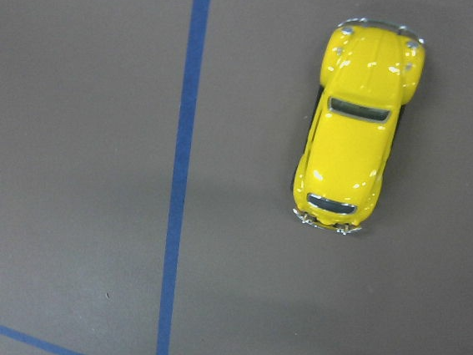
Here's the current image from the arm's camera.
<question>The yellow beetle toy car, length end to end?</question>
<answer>11.3 centimetres</answer>
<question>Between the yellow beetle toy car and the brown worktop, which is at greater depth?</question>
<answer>The brown worktop</answer>
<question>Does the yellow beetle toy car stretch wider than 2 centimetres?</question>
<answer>Yes</answer>
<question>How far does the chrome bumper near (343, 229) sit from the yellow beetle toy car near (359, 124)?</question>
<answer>6.2 centimetres</answer>
